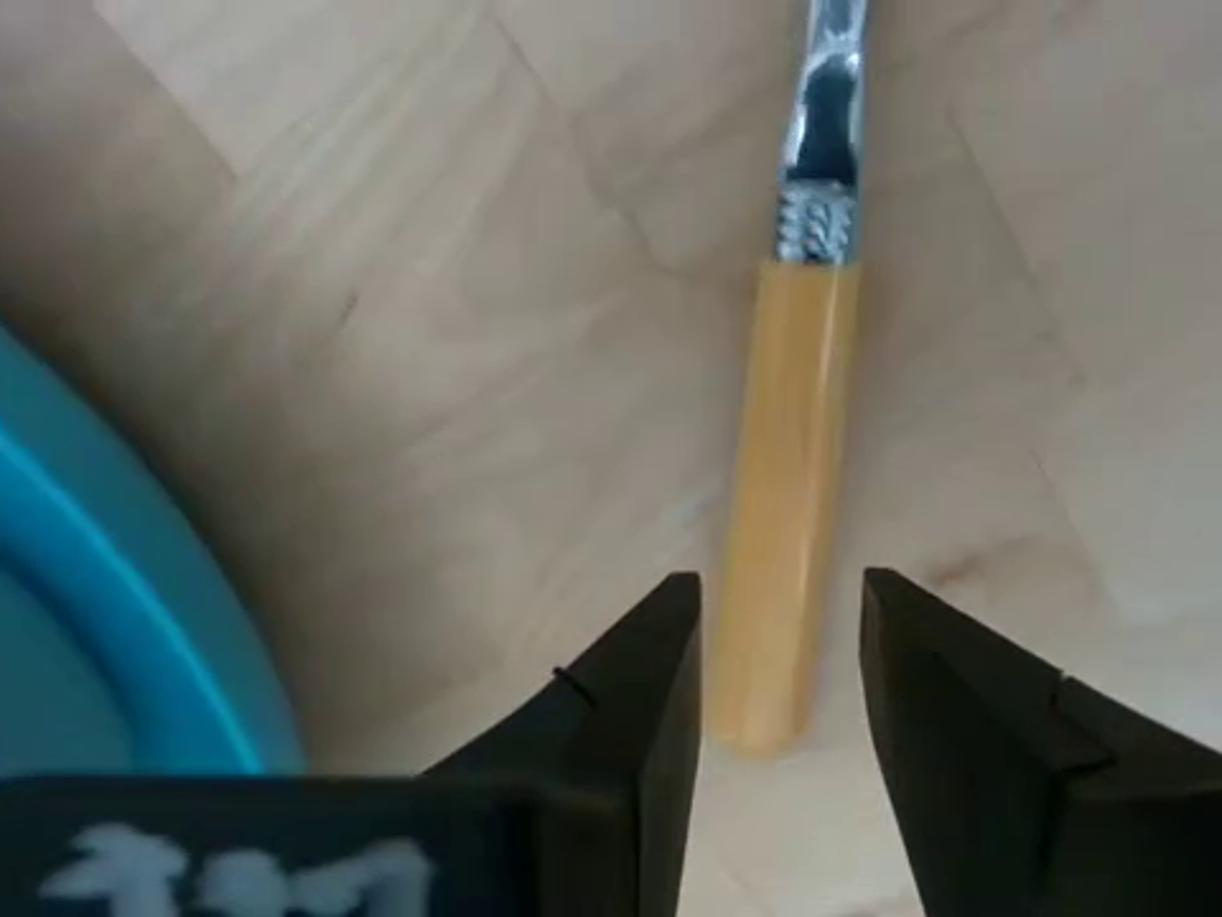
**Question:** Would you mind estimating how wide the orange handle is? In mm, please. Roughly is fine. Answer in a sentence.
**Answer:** To grasp the orange handle, the gripper must open about 16 mm.

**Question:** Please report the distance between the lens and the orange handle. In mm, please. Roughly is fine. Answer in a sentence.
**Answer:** The depth of the orange handle is 129 mm.

